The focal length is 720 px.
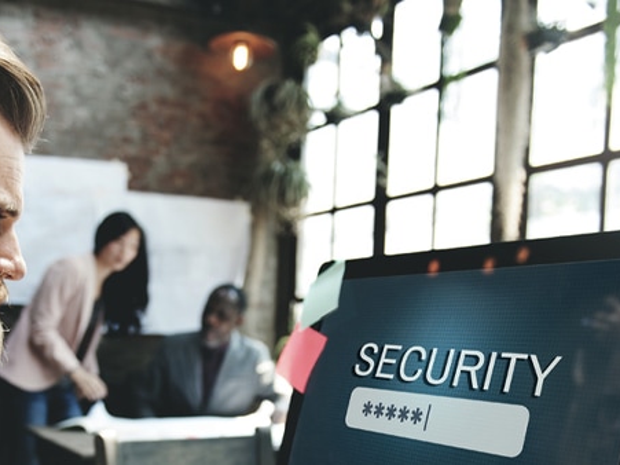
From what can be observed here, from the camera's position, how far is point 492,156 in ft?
11.1

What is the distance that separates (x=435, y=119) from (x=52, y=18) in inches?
91.1

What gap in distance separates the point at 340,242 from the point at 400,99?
960mm

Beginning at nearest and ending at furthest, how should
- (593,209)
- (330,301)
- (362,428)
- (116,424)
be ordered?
(362,428) → (330,301) → (116,424) → (593,209)

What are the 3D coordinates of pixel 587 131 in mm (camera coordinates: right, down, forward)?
(1057, -391, 2963)

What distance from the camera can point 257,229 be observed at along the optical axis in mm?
4799

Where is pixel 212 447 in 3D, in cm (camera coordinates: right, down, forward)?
(-23, 50, 164)

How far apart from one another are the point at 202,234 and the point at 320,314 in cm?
385

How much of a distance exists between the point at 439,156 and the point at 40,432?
227 cm

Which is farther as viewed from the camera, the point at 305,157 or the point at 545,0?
the point at 305,157

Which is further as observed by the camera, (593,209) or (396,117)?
(396,117)

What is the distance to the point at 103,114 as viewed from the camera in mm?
4327

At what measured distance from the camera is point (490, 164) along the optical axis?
3.38 meters

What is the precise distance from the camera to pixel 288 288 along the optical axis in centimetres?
491

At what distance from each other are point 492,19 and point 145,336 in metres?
2.64

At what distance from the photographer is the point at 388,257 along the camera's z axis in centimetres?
80

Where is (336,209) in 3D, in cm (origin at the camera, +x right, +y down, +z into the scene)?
(15, -14, 449)

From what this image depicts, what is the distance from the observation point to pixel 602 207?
9.51 ft

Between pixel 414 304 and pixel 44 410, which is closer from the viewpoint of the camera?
pixel 414 304

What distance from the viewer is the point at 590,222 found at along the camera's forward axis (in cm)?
294

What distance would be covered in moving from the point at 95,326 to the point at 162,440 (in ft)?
8.00

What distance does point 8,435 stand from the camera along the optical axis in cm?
357

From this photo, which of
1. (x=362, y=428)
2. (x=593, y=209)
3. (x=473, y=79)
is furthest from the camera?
(x=473, y=79)
